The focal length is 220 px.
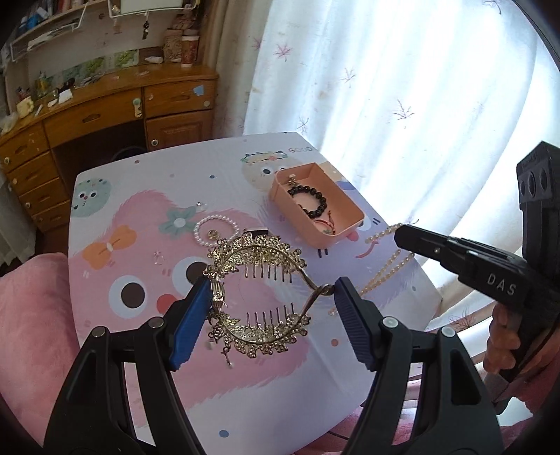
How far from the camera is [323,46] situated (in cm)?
43.2

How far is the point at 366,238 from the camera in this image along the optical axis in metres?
0.442

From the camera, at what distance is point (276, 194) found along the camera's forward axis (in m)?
0.427

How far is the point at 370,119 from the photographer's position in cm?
41.9

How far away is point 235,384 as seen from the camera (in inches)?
8.68

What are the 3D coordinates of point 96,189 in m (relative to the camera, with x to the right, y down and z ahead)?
(-0.394, -0.066, 0.351)

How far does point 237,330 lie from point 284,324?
29 mm

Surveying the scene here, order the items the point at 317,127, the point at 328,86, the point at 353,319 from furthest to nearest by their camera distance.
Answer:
the point at 317,127, the point at 328,86, the point at 353,319

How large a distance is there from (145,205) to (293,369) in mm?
382

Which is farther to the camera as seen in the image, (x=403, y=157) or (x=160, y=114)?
(x=160, y=114)

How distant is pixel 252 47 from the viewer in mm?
593

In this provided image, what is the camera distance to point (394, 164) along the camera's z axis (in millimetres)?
444

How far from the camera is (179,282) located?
294 mm

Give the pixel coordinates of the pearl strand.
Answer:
(389, 273)

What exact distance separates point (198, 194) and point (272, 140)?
1.008 feet

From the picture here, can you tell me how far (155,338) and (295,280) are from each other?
298 mm

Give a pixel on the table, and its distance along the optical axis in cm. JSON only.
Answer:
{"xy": [104, 185], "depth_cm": 36.4}

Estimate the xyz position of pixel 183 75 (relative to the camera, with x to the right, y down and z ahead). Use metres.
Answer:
(-0.399, -0.632, 0.730)

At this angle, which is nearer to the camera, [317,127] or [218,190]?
[218,190]
